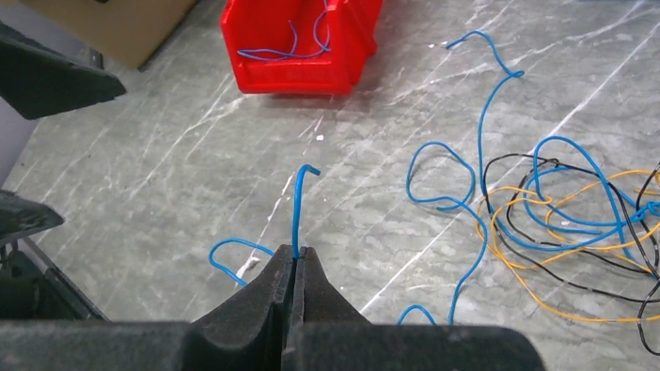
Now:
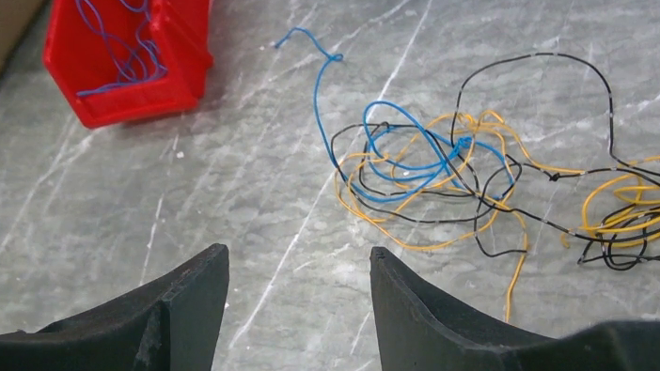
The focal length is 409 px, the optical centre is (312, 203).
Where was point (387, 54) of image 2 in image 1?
[579, 80]
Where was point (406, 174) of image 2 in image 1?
[565, 224]
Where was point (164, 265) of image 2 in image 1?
[278, 240]
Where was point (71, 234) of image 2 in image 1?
[203, 186]
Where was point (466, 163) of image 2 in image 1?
[650, 234]
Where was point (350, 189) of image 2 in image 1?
[493, 222]
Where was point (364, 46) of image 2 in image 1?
[552, 66]
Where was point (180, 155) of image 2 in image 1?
[319, 138]
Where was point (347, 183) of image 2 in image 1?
[492, 215]
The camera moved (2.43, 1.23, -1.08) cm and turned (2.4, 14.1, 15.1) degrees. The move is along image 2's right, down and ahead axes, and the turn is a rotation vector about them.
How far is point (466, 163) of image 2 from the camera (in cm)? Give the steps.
In image 1: (650, 234)
Lens distortion: small
Without the rotation = (650, 234) rotated by (-2.4, -14.1, -15.1) degrees = (507, 181)
Shift in x = 507 - 466 = 41 px
Pixels from centre = 507 - 312 = 195 px
Depth = (focal length · move right - pixels from centre · move ahead) / shift = (409 · 2.43 - 195 · (-1.08)) / 41 = (993.87 - (-210.6)) / 41 = 1204.47 / 41 = 29.4 cm
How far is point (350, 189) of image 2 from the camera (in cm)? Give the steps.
In image 1: (493, 222)
Lens distortion: small
Without the rotation = (493, 222) rotated by (-2.4, -14.1, -15.1) degrees = (385, 205)
Shift in x = 385 - 350 = 35 px
Pixels from centre = 385 - 312 = 73 px
Depth = (focal length · move right - pixels from centre · move ahead) / shift = (409 · 2.43 - 73 · (-1.08)) / 35 = (993.87 - (-78.84)) / 35 = 1072.71 / 35 = 30.6 cm
